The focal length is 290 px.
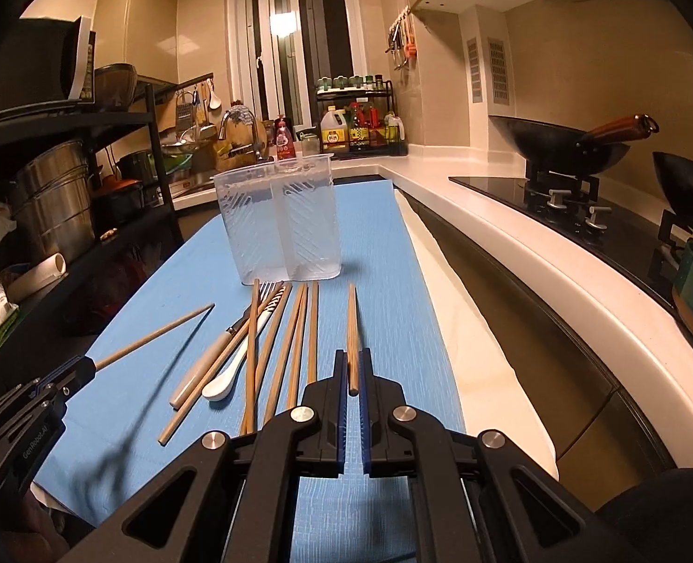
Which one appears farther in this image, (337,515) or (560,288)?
(560,288)

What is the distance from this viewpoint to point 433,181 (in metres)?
0.619

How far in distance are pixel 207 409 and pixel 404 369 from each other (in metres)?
0.166

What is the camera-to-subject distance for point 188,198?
961 mm

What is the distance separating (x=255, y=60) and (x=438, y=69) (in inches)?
42.50

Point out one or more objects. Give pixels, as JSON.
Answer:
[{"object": "clear two-compartment utensil holder", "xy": [282, 227]}]

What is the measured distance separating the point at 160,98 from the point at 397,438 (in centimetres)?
192.4

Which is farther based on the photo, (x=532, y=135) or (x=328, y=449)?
(x=532, y=135)

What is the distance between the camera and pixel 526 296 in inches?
10.95

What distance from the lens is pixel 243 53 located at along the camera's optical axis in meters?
1.216

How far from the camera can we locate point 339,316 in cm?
29.5

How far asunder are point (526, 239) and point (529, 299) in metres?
0.073

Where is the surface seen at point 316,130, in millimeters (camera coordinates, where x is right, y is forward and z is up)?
(-167, 1421, 833)

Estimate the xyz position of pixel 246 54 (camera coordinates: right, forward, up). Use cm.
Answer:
(-59.9, 122.2, 135.5)

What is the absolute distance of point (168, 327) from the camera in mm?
303

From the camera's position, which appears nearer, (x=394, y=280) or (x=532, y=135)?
(x=394, y=280)

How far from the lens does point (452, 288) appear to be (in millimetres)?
321

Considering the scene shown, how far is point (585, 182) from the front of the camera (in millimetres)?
436
